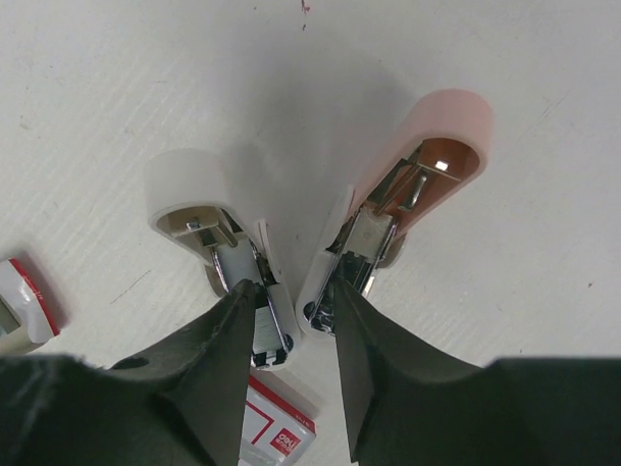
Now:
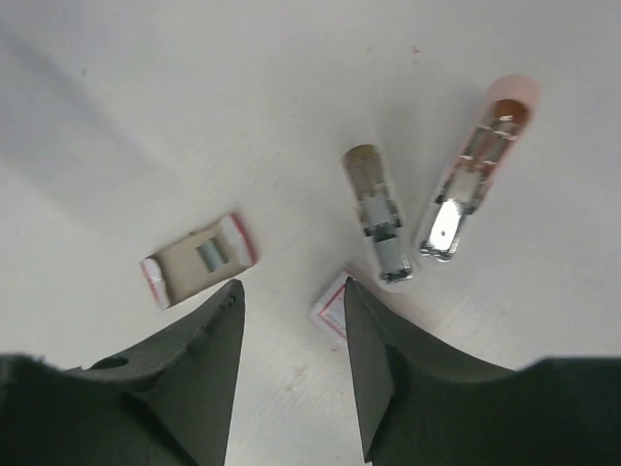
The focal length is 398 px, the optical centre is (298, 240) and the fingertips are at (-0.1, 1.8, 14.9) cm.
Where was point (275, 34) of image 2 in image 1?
out of view
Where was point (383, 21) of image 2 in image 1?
out of view
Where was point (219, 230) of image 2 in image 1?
out of view
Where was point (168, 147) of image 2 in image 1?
out of view
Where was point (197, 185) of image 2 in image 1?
out of view
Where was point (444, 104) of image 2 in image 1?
[346, 100]
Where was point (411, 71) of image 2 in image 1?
[300, 41]
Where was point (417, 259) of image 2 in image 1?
[301, 327]
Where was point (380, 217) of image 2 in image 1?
[245, 275]
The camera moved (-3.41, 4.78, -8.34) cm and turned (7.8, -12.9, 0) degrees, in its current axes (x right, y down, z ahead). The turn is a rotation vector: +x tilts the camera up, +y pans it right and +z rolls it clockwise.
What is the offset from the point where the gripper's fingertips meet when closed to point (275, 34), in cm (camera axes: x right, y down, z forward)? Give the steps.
In image 1: out of view, so can't triangulate
Depth by eye: about 25.8 cm
Right of the camera = (x - centre x) * depth / focal length = (275 - 298) * 25.8 / 398 = -1.5 cm
Down from the camera = (y - centre y) * depth / focal length = (34 - 240) * 25.8 / 398 = -13.4 cm
From the fingertips = (right, down, depth) - fingertips = (-1.5, -13.4, 25.8) - (-0.1, 1.8, 14.9) = (-1.4, -15.2, 10.9) cm
If I closed now, would that point be between the fingertips? no
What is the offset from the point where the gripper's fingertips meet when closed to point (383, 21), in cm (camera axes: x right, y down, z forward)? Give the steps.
In image 1: out of view, so can't triangulate
Depth by eye: about 24.3 cm
Right of the camera: about 5.3 cm
Down from the camera: about -13.5 cm
From the fingertips = (right, down, depth) - fingertips = (5.3, -13.5, 24.3) - (-0.1, 1.8, 14.9) = (5.4, -15.3, 9.4) cm
If I closed now, would that point be between the fingertips? no
